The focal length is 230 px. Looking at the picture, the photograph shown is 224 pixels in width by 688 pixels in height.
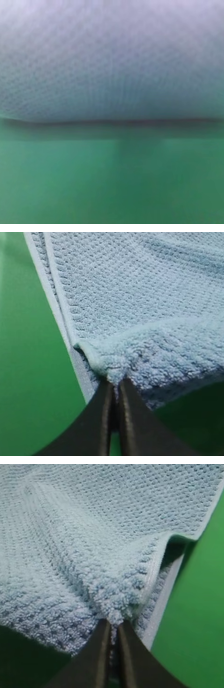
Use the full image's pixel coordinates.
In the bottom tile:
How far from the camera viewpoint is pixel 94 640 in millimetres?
96

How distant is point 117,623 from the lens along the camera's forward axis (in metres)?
0.112

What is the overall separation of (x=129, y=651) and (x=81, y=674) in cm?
2.2

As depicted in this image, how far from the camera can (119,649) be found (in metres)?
0.101

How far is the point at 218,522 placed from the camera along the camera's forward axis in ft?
0.867

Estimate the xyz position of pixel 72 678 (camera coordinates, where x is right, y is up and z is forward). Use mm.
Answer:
(-12, -31, 71)

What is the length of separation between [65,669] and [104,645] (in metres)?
0.020

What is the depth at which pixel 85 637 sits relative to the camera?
12.7 cm

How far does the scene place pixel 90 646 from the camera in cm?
9.1

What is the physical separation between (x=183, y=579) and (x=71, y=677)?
21.1 centimetres

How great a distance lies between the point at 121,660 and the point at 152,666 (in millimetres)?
18

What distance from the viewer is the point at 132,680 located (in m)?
0.070

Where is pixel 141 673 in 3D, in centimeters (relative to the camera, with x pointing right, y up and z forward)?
(0.9, -3.1, 7.4)

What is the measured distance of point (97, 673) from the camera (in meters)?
0.074
